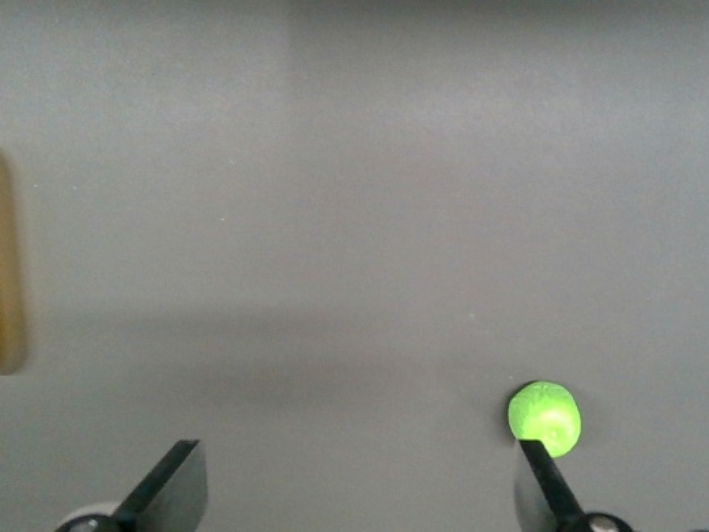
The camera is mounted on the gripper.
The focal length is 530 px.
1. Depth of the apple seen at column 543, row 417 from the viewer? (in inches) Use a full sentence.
The distance from the camera to the apple seen at column 543, row 417 comes out to 20.8 inches.
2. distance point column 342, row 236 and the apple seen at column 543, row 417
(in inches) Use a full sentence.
distance from point column 342, row 236 to the apple seen at column 543, row 417 is roughly 11.1 inches
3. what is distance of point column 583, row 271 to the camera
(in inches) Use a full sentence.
The camera is separated from point column 583, row 271 by 22.1 inches.
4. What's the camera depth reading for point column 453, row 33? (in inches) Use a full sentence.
The distance from the camera to point column 453, row 33 is 20.8 inches.
